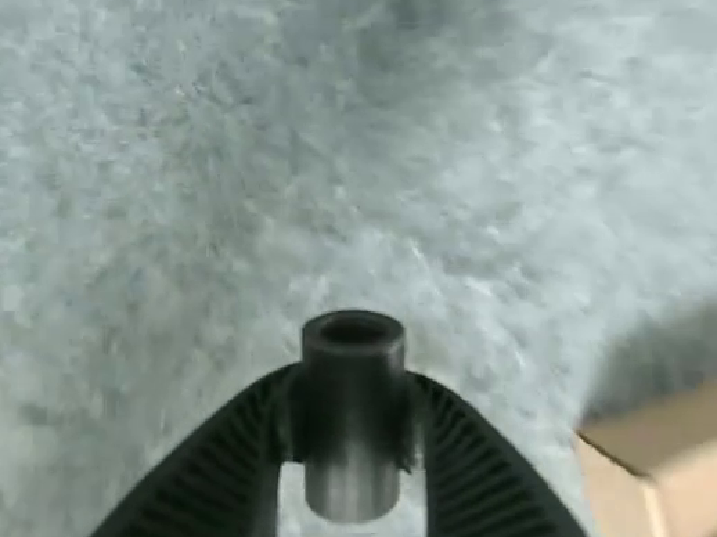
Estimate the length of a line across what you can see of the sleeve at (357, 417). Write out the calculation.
True span ≈ 2.5 cm
Edges: (284, 417), (418, 417)
Span in the image = 418 - 284 = 134 px
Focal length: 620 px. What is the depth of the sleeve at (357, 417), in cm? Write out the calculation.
Depth = focal length × true span / span in the image = 620 × 2.5 / 134 = 11.6 cm
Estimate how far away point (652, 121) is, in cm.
25.2
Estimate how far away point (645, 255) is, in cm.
25.8
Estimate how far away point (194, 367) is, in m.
0.223
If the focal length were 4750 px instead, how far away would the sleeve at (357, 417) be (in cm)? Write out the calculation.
Depth = focal length × true span / span in the image = 4750 × 2.5 / 134 = 88.6 cm
